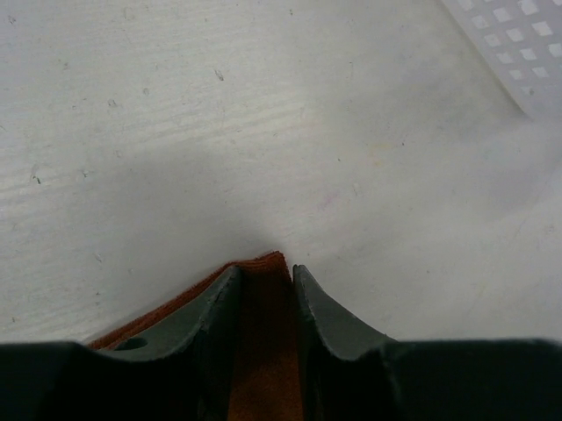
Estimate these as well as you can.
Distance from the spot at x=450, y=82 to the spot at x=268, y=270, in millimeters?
132
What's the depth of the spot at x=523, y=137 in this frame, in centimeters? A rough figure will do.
19
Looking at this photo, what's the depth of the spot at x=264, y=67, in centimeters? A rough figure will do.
15
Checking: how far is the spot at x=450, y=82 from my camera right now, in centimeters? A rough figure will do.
17
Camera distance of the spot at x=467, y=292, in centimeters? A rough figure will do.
19
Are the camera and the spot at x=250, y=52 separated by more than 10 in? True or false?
false
